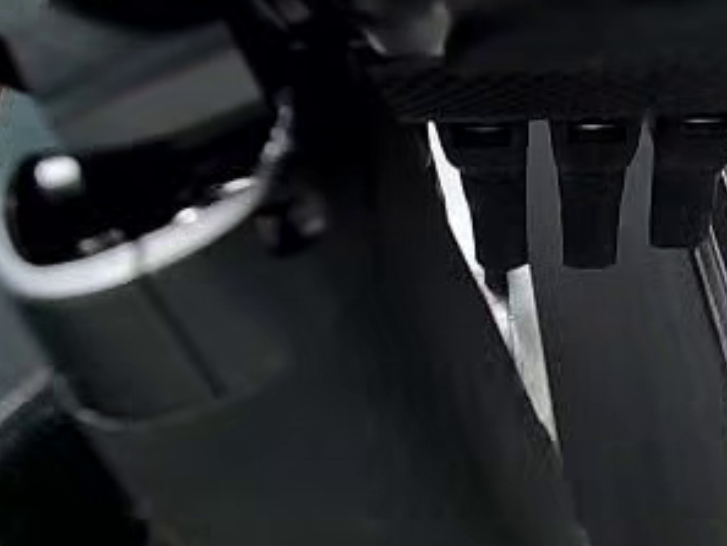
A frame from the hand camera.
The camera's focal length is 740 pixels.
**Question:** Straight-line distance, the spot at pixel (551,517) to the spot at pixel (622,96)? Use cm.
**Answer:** 4.7 cm

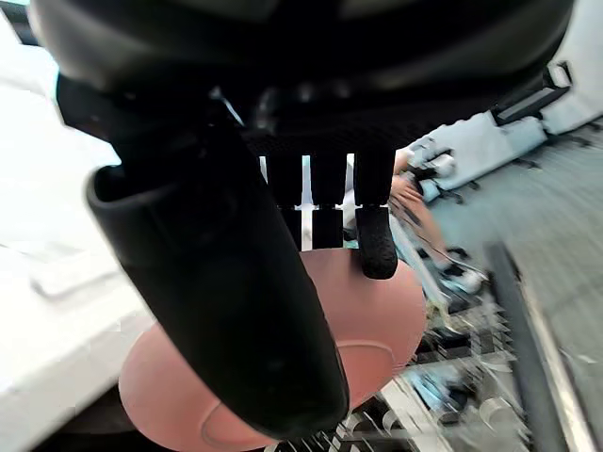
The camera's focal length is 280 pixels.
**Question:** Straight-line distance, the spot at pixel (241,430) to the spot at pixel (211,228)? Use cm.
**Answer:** 14.3 cm

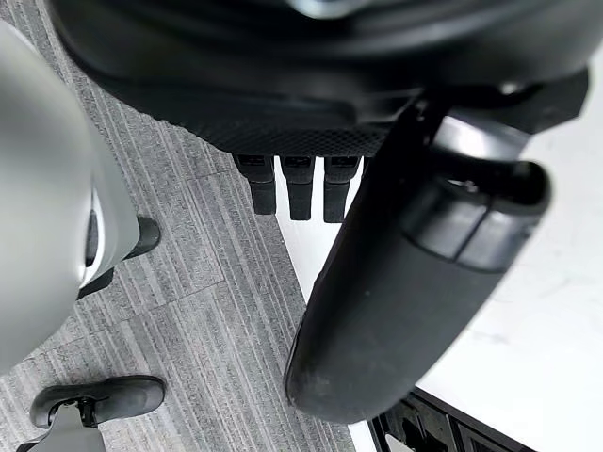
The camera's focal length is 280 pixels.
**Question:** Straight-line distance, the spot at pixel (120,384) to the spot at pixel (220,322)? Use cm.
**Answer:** 19.4 cm

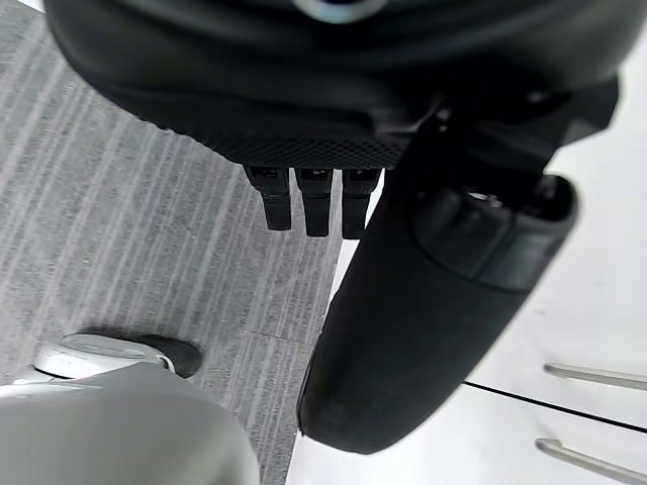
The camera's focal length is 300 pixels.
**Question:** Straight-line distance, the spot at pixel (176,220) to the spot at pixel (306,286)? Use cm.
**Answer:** 29.2 cm

